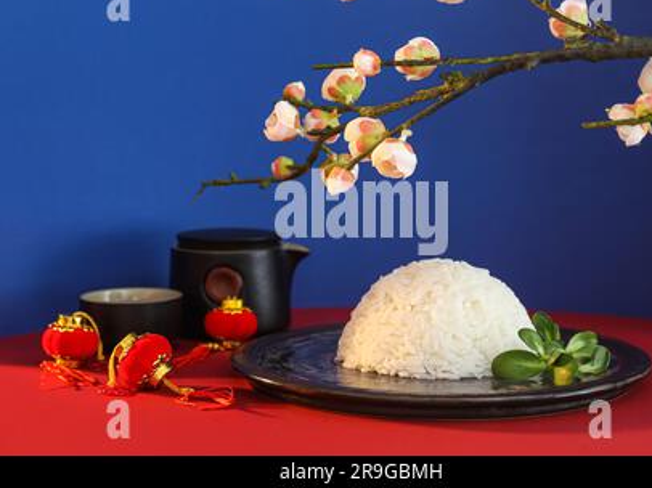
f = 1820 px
**Estimate depth: the teapot lid. A rough figure will do.**
Approximately 52 inches

**What's the camera depth reading for the black ceramic plate at x=416, y=398? A rough figure will do.**
Approximately 41 inches

**Please determine how far apart the plate of white rice at x=423, y=352 and the small red lantern at x=154, y=371 are. A rough figure will do.**
Approximately 7 inches

**Estimate, in the real 3D scene, the distance from the teapot lid at x=227, y=238 to the black ceramic plate at x=416, y=398. A rough figure will do.**
Approximately 13 inches

**Between point x=533, y=77 and the plate of white rice at x=423, y=352, which is further from where the shot was taken?**
Point x=533, y=77

